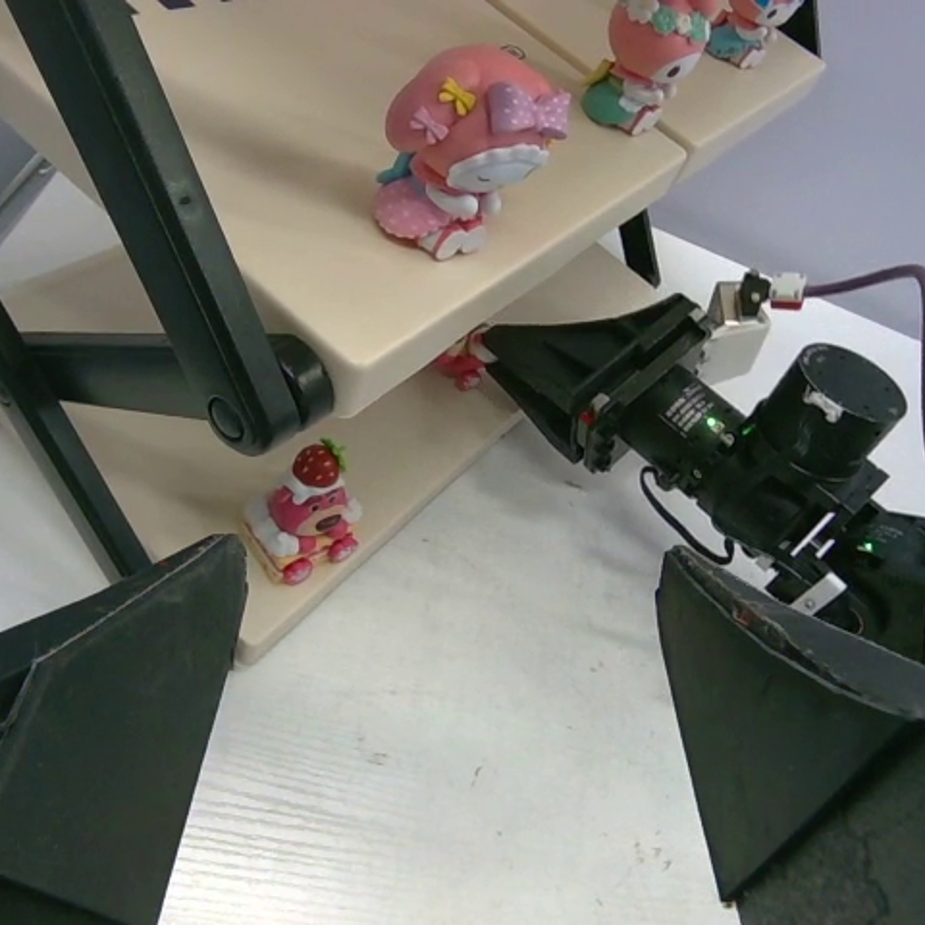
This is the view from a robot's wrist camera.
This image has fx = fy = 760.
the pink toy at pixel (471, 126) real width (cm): 3.3
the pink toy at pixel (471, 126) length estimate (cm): 5.5
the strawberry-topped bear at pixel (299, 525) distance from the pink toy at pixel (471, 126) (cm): 21.9
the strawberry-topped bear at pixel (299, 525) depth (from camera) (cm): 35.1
